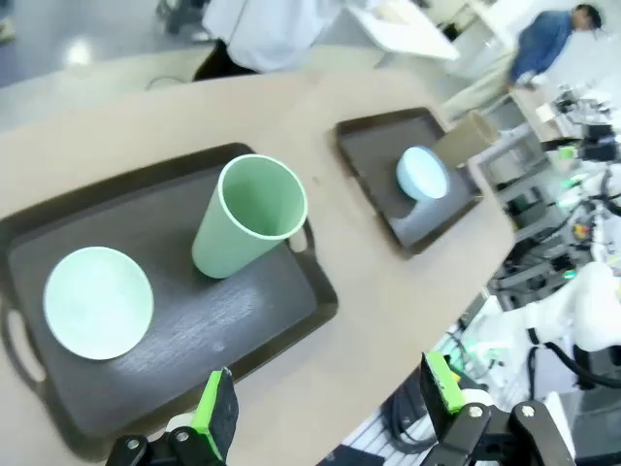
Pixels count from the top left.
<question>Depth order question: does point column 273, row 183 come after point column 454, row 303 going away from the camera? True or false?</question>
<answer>false</answer>
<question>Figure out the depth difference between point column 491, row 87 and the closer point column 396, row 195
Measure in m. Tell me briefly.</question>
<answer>Something like 1.46 meters.</answer>
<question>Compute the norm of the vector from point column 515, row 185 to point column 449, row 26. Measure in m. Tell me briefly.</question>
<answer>2.24 meters</answer>
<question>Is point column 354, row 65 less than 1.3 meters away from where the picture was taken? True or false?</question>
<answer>false</answer>
